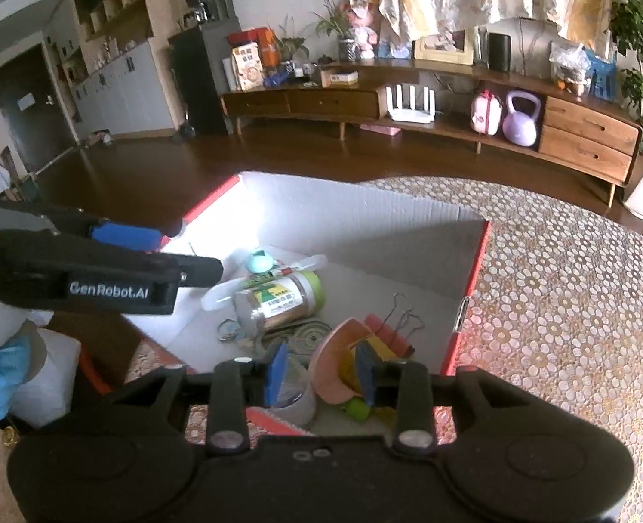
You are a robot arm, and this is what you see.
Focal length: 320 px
Query: Can you tell me whether the green lid near x=315, y=291 or the surface at x=264, y=393 is closer to the camera?
1. the green lid near x=315, y=291 2. the surface at x=264, y=393
Result: 2.
Query: Can you tell me whether the surface at x=319, y=143 or the floral cloth near x=566, y=322 is closer to the camera?
1. the surface at x=319, y=143 2. the floral cloth near x=566, y=322
Result: 2.
Query: Can you tell me whether the surface at x=93, y=173 or the surface at x=161, y=262 is closer to the camera?
1. the surface at x=93, y=173 2. the surface at x=161, y=262
Result: 2.
Query: Can you tell me whether the surface at x=75, y=202 or the surface at x=314, y=203 is closer to the camera?
1. the surface at x=75, y=202 2. the surface at x=314, y=203
Result: 2.
Query: What's the 3D distance the surface at x=314, y=203 to the green lid near x=315, y=291?
1. 138 mm 2. 95 mm 3. 65 mm
Result: 2.
